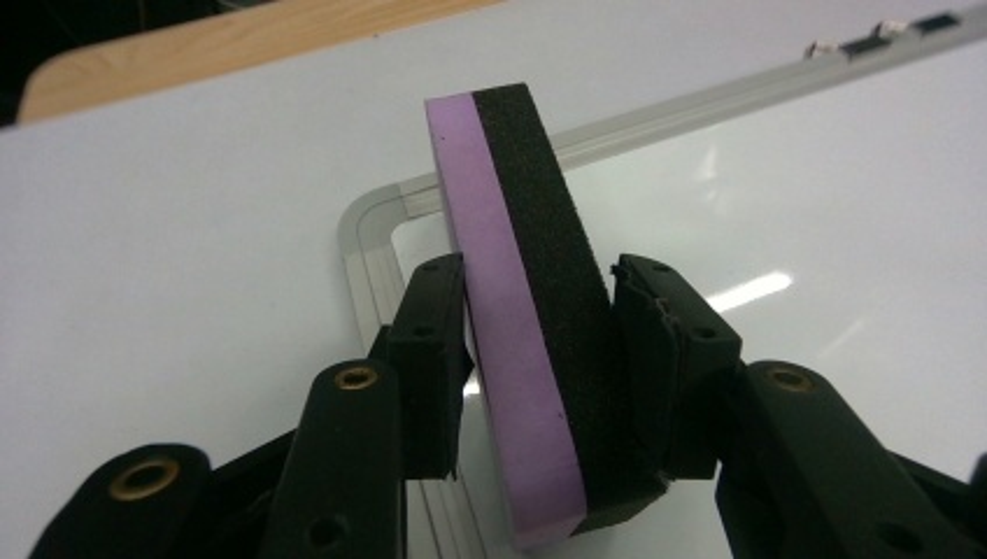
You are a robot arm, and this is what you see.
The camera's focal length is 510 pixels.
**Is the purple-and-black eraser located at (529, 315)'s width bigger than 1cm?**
yes

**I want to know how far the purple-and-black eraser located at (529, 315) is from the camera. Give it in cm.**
8.7

